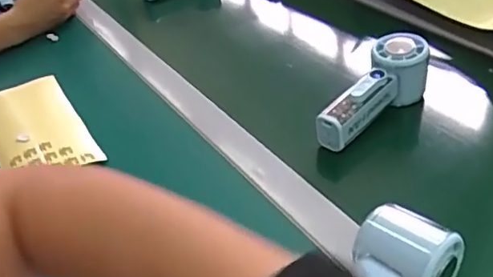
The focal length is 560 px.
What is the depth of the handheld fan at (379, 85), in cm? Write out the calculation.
Edges: (422, 37), (333, 152)
Physical size ≈ 15.4 cm
Size in pixels = sqrt((422 - 333)^2 + (152 - 37)^2) = 145 px
Depth = focal length * physical size / size in pixels = 560 * 15.4 / 145 = 59.5 cm
